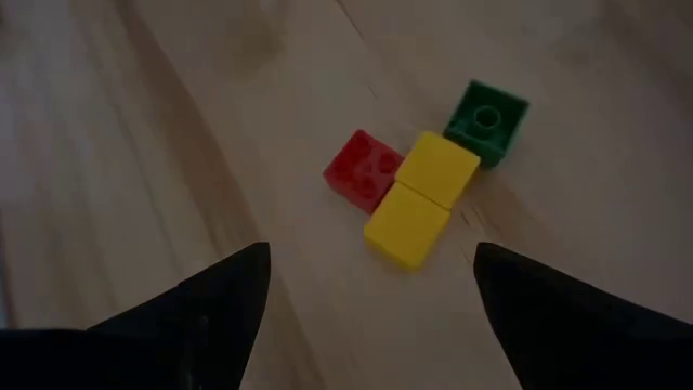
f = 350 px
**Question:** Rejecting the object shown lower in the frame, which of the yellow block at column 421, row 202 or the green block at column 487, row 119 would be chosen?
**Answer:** the green block

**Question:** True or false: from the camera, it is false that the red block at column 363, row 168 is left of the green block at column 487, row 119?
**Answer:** false

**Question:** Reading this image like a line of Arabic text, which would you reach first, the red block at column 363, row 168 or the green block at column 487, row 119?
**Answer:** the green block

